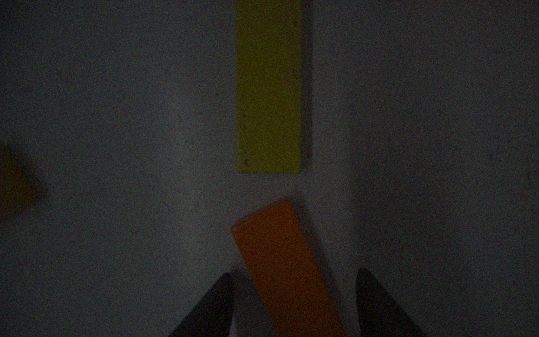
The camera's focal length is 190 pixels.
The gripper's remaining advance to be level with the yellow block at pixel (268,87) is 3.0 cm.
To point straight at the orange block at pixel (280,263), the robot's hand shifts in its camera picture up.
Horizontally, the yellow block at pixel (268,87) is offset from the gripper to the left.
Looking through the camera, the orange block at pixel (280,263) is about 8.5 cm away.
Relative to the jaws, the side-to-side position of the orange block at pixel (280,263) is 0.5 cm left.
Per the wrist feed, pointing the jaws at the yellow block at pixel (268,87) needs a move up.
